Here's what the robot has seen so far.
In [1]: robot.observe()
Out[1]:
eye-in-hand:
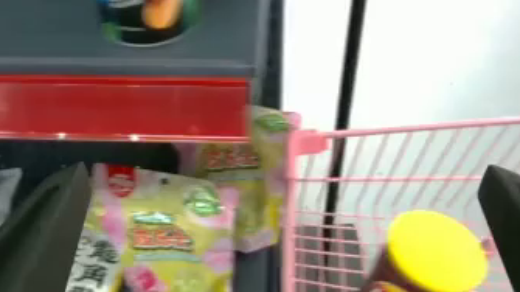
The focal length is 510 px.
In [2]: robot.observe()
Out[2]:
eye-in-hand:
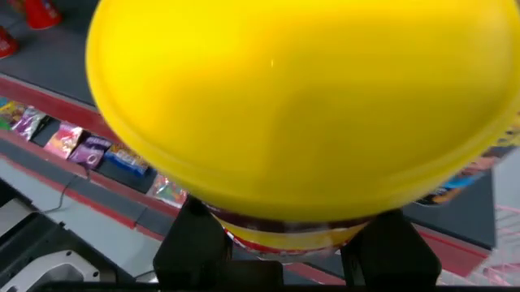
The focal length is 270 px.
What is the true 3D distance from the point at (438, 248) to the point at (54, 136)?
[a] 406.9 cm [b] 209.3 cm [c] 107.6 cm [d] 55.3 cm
[c]
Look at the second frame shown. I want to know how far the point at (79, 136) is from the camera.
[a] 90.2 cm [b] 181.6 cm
[a]
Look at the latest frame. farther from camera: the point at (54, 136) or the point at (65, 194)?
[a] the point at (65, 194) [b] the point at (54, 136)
[a]
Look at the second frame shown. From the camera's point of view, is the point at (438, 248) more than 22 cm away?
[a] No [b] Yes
[b]
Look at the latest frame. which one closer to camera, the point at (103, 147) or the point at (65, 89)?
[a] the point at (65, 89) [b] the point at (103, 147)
[a]
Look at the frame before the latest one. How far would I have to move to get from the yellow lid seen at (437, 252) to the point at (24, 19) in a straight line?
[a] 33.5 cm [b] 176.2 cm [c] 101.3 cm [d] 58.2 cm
[a]
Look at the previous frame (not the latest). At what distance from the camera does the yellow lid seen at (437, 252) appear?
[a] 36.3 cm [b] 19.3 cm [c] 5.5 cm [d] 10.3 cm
[a]
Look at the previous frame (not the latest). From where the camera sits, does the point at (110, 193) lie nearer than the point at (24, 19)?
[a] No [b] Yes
[a]
